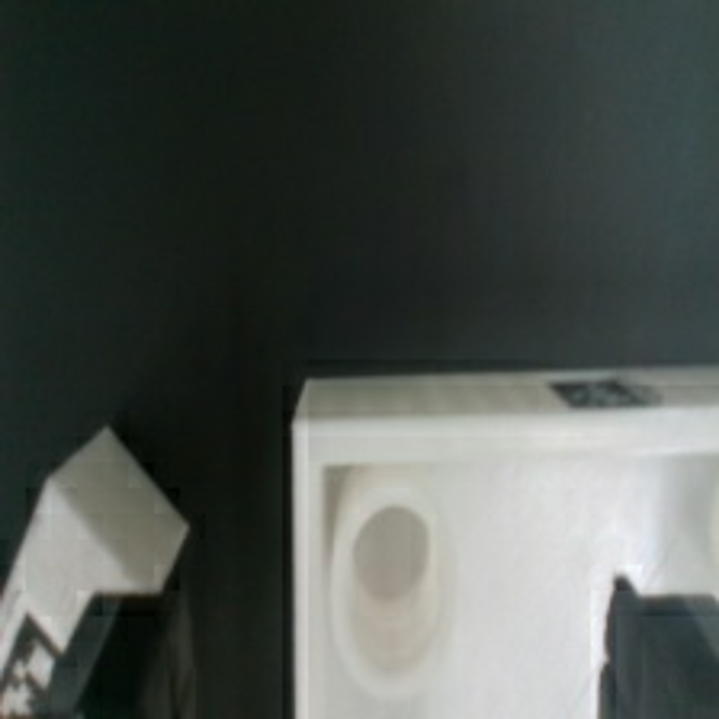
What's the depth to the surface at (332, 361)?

roughly 15.2 centimeters

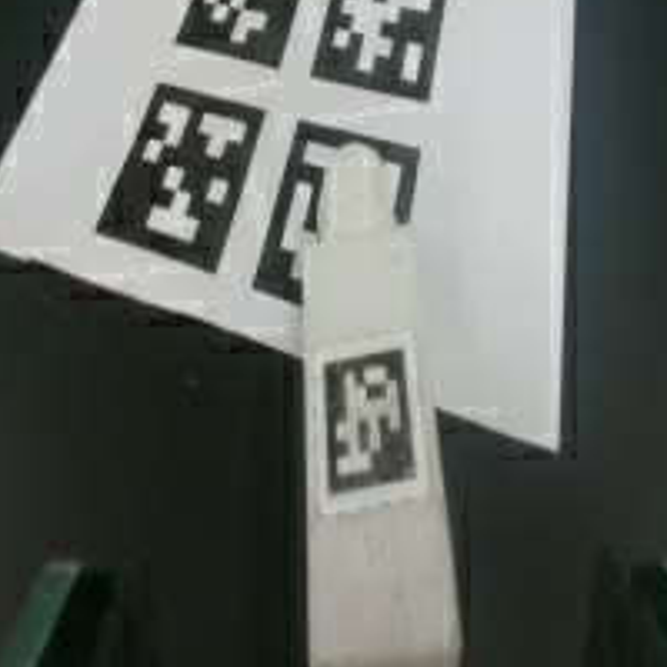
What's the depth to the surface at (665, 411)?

roughly 14.7 centimeters

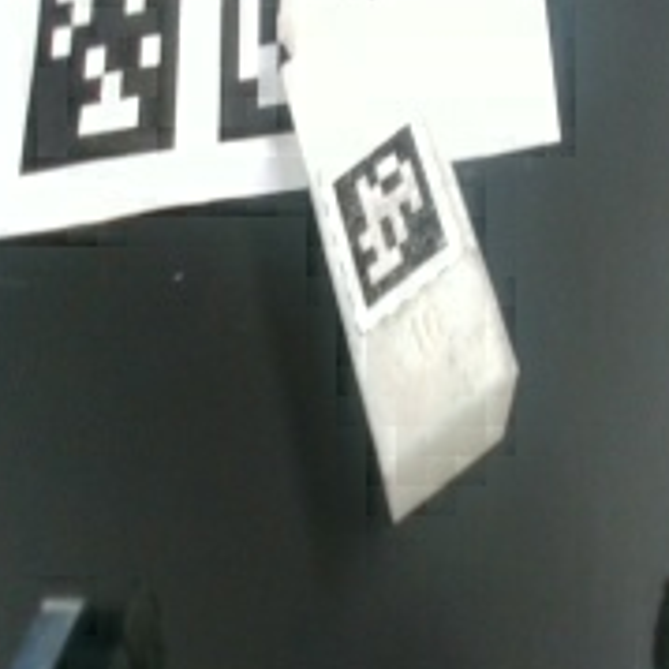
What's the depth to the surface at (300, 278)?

roughly 16.1 centimeters

